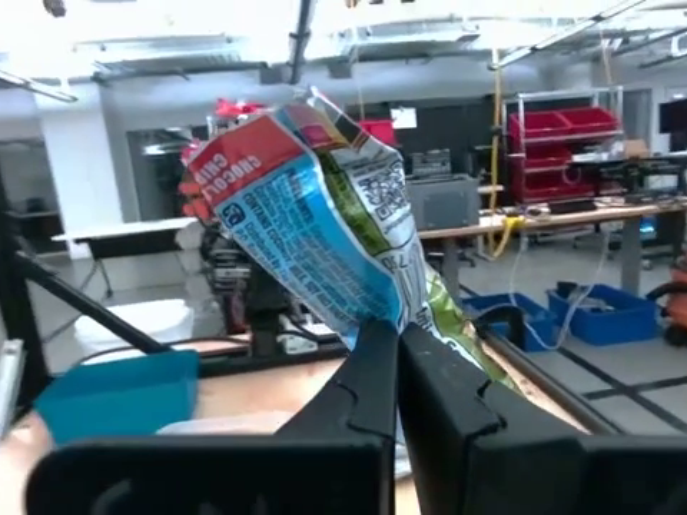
How far away from the viewer does pixel 163,40 sit?
around 4.71 meters

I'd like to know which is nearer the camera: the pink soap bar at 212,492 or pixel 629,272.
can't see any pink soap bar

What's the depth of pixel 98,183 in this frame?
around 4.85 meters

Relative to the camera, is the bar at 321,215 nearer than pixel 120,102? Yes or no?
yes

